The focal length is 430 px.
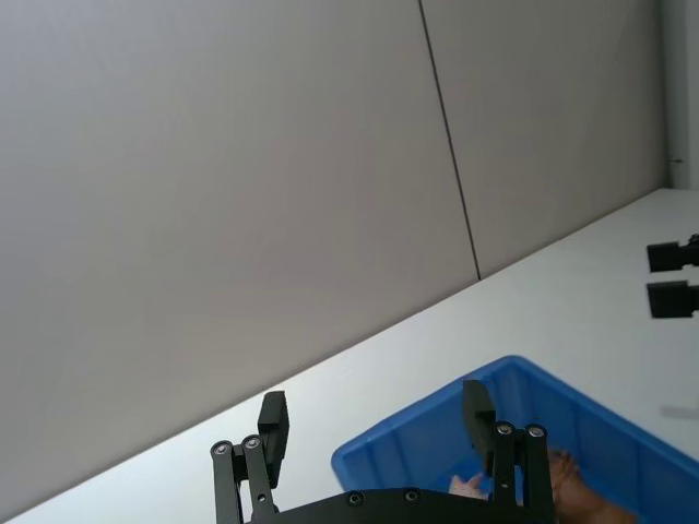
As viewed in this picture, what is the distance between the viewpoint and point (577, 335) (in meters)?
0.47

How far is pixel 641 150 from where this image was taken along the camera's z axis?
0.74 metres

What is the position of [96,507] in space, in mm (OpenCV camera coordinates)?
(-260, 257, 435)

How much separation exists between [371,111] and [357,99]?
0.02 meters

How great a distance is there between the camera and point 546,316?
0.53 meters

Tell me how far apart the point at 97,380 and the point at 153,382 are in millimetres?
57

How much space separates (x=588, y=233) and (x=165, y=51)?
2.148ft

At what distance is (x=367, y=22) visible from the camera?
514 millimetres

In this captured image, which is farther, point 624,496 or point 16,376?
point 16,376

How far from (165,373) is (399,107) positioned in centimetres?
43.3

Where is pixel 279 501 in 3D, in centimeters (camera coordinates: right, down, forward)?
(-6.5, 22.1, 38.4)

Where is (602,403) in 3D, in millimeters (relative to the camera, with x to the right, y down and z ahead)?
(224, 132, 381)

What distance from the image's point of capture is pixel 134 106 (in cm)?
43.7

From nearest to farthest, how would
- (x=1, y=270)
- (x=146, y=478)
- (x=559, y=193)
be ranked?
(x=1, y=270) → (x=146, y=478) → (x=559, y=193)

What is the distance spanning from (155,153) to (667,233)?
694 mm

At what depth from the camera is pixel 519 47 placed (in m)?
0.60

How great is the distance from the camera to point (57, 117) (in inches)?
16.26

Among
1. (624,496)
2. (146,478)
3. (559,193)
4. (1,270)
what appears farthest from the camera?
(559,193)

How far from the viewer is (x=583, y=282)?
0.57 metres

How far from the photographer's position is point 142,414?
49.7cm

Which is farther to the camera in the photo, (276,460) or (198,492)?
(198,492)

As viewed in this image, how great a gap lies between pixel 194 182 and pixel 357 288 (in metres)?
0.25

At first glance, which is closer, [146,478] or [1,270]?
[1,270]
